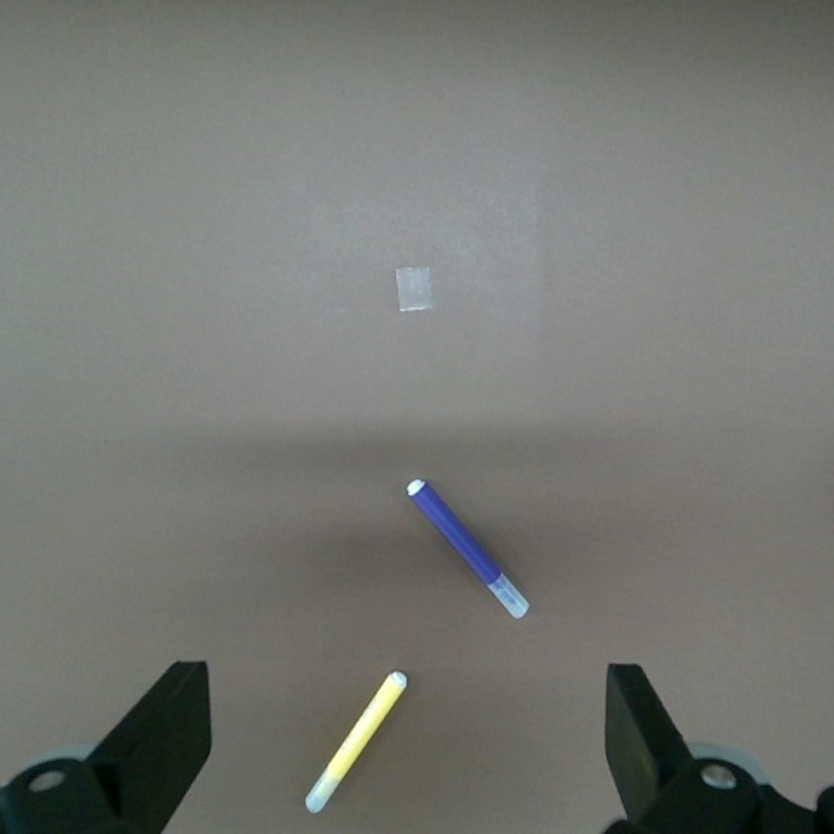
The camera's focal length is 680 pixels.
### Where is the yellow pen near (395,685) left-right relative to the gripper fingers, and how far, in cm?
left: 3.4 cm

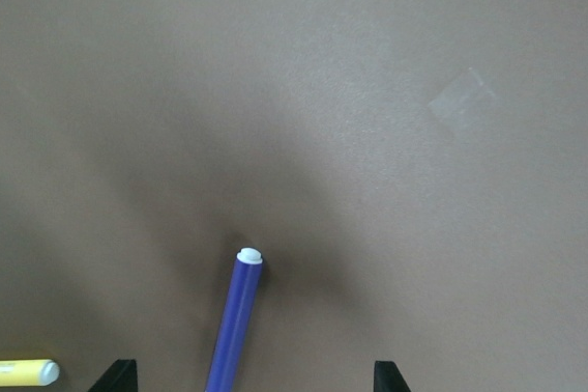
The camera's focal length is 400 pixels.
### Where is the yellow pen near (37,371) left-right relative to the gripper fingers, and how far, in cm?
left: 14.3 cm

